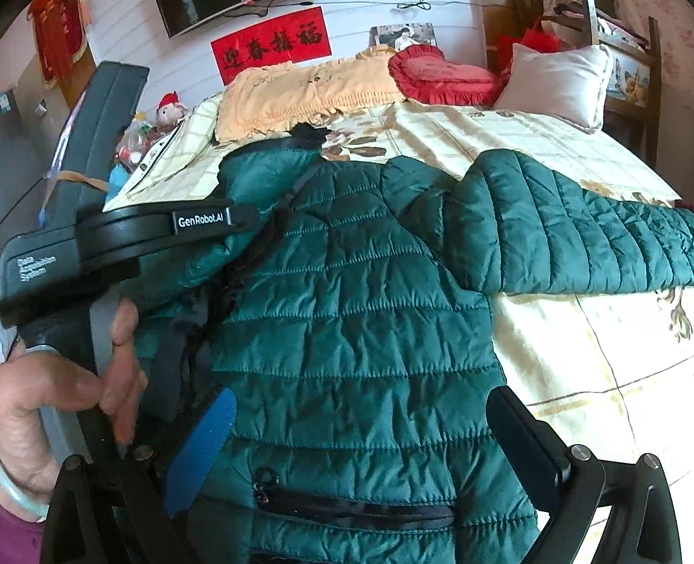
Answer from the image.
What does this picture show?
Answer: A dark green quilted jacket lies on a bed with cushions behind it, while a hand holds a black gripper device at the left and gripper jaws show at the bottom.
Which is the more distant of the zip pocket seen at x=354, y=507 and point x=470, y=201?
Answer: Point x=470, y=201.
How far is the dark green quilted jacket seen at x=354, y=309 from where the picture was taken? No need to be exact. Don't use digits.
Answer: Twenty-two centimetres.
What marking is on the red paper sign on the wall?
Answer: Black Chinese characters
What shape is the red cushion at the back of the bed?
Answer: Heart-shaped
